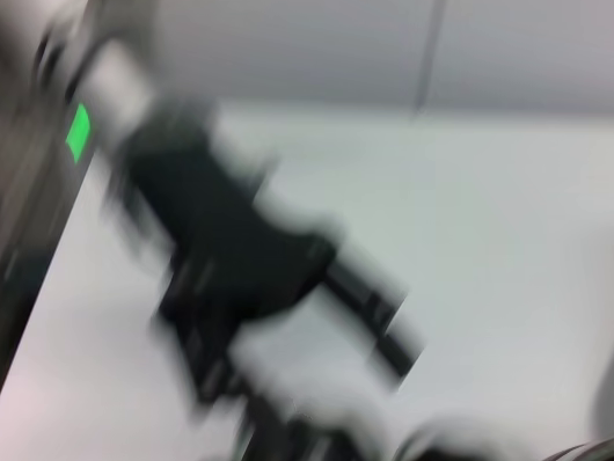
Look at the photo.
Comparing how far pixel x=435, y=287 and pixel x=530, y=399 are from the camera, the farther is pixel x=435, y=287.
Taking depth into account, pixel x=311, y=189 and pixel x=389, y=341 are 24.0 cm apart.
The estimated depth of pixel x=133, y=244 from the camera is 52.0 cm.
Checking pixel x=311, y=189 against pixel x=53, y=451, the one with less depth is pixel x=53, y=451.
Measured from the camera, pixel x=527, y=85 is 71.9 cm away.
